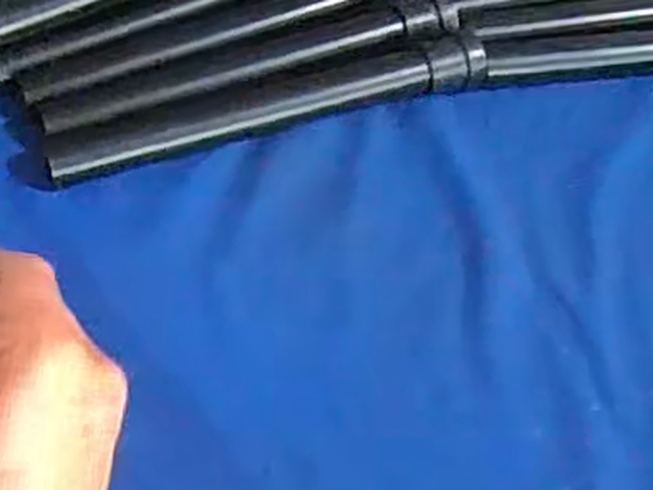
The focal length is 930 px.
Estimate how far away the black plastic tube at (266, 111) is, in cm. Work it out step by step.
Opposite edges: (44, 161), (488, 53)
True span: about 25.0 cm
Span in the image = sqrt((488 - 44)^2 + (161 - 53)^2) = 457 px
Distance = focal length * true span / span in the image = 930 * 25.0 / 457 = 50.9 cm
